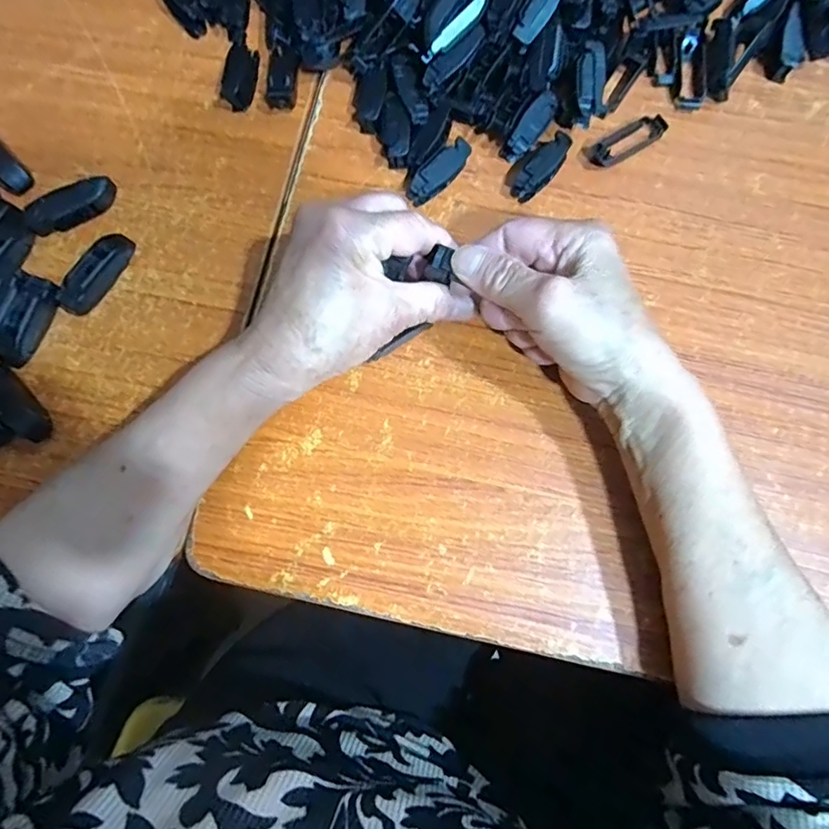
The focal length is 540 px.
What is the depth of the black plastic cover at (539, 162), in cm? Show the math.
Edge pixels: (509, 193), (571, 138)
Real span ≈ 5.3 cm
Apparent span = √((571 - 509)² + (193 - 138)²) = 83 px
Distance = focal length × real span / apparent span = 540 × 5.3 / 83 = 34.5 cm
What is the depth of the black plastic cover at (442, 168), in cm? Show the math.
Edge pixels: (409, 200), (468, 143)
Real span ≈ 5.3 cm
Apparent span = √((468 - 409)² + (200 - 143)²) = 82 px
Distance = focal length × real span / apparent span = 540 × 5.3 / 82 = 34.9 cm
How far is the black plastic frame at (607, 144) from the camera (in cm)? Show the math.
Edge pixels: (589, 163), (665, 119)
Real span ≈ 5.8 cm
Apparent span = √((665 - 589)² + (163 - 119)²) = 88 px
Distance = focal length × real span / apparent span = 540 × 5.8 / 88 = 35.6 cm
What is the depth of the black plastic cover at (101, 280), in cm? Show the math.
Edge pixels: (125, 237), (66, 311)
Real span ≈ 5.9 cm
Apparent span = √((125 - 66)² + (311 - 237)²) = 95 px
Distance = focal length × real span / apparent span = 540 × 5.9 / 95 = 33.5 cm
